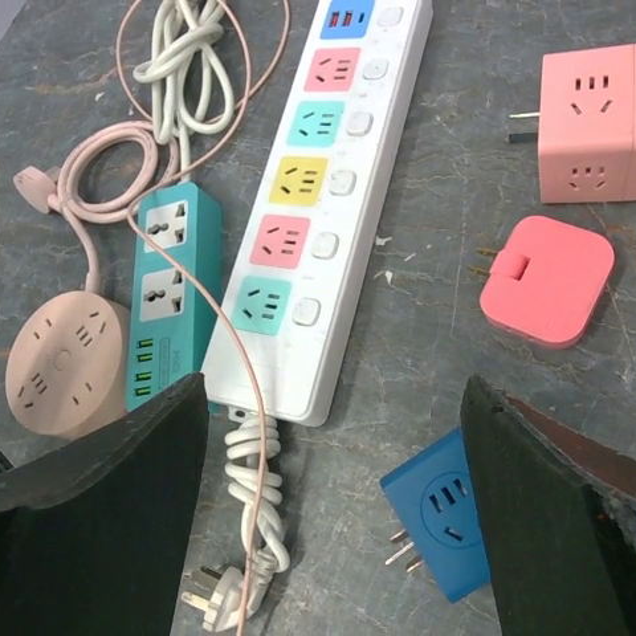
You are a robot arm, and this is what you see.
Query: In which lateral direction, left or right, does the pink adapter @ (x=547, y=277) sit relative to the gripper?
Result: right
Query: In which lateral direction, left or right, does the white socket strip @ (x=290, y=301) sit relative to the gripper?
Result: left
Query: In which lateral direction, left or right, does the plug @ (x=427, y=486) sit relative to the gripper?
Result: right
Query: how much further does the gripper need to advance to be level with the pink adapter @ (x=547, y=277)
(in cm)
Result: ~12.7 cm
